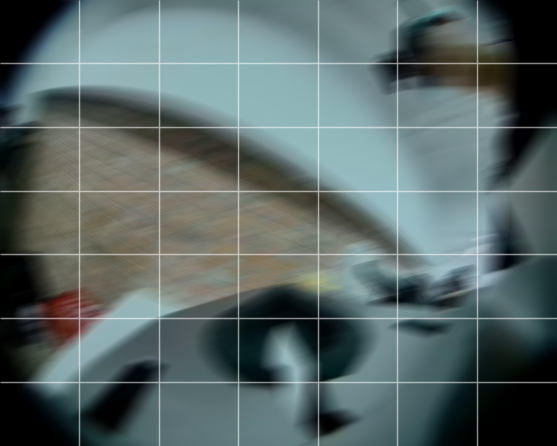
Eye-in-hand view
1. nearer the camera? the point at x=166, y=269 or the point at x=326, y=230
point at x=166, y=269
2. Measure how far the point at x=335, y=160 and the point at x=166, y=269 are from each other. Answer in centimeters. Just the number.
80.6
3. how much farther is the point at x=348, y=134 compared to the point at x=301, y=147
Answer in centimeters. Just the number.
12.3
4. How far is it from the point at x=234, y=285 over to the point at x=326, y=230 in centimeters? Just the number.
50.7
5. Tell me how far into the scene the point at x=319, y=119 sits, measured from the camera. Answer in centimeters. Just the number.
49.9
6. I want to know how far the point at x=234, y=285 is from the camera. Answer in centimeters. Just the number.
47.5
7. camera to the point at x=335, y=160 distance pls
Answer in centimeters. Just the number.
51.9
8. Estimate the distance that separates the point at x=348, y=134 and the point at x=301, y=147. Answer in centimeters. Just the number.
36.0
